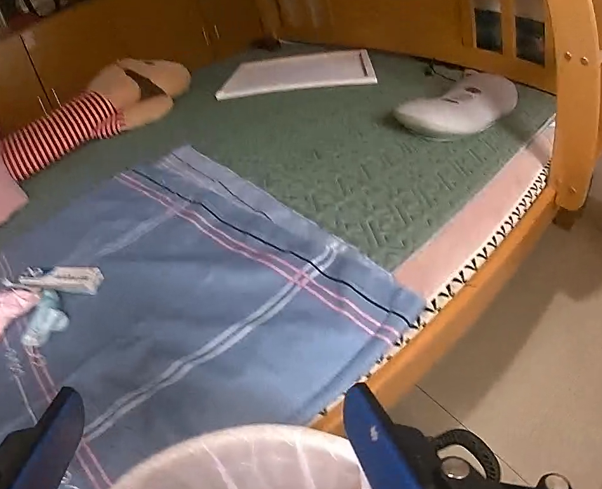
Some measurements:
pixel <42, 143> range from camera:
96.5 cm
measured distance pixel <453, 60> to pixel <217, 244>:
103.2 cm
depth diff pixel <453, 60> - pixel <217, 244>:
54.4 cm
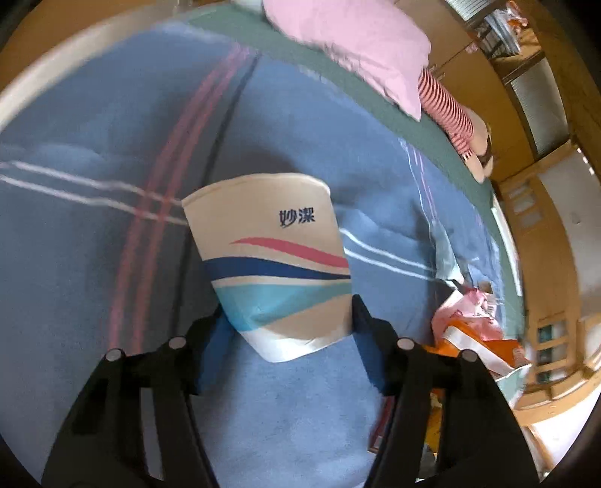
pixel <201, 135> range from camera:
14.1 cm
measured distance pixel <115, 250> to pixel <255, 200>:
7.9 cm
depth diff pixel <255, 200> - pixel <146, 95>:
-4.3 cm
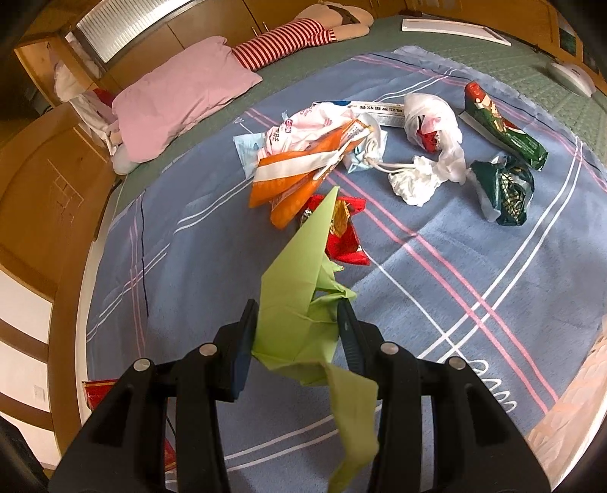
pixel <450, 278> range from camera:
16.1 cm
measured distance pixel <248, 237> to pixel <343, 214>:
12.0 cm
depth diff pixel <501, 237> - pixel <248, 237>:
-10.7 cm
